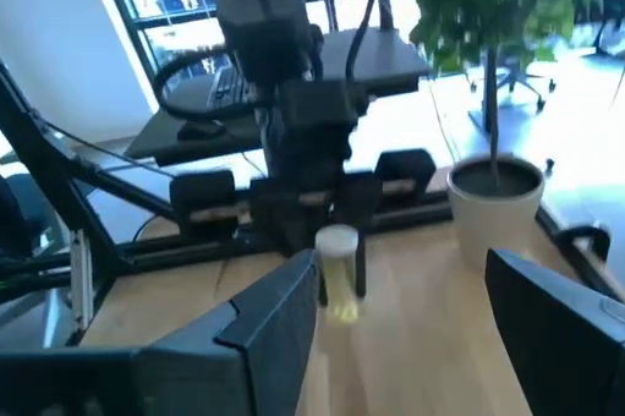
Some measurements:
Please report the distance between the fingertips and the white cap. (Unit: centimetres) Number only.
Answer:
16.7
